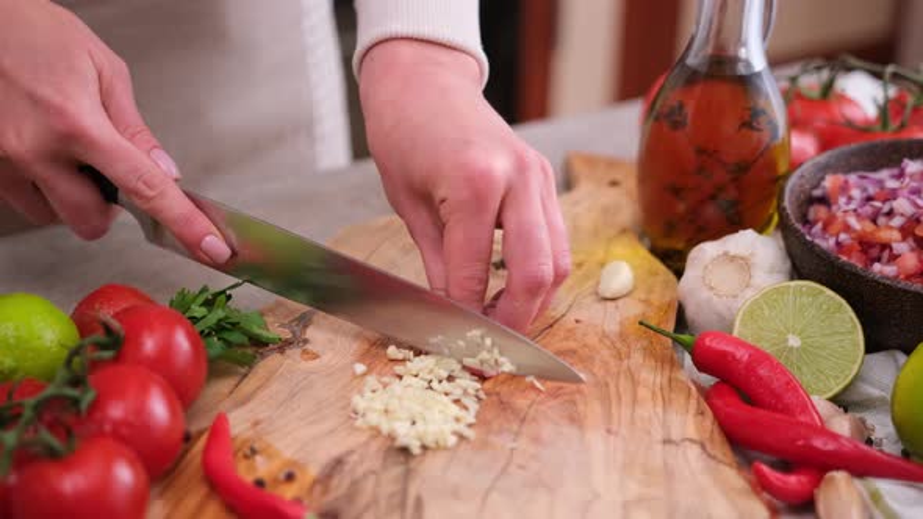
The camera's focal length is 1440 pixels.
<question>how long the red tomato at <136, 415> is?</question>
<answer>approx. 1.8 in</answer>
<question>how long the lime half at <806, 333> is?</question>
<answer>approx. 2.2 in</answer>
<question>Please tell me whether the knife or the red tomato at <136, 415> is farther from the camera.</question>
<answer>the knife</answer>
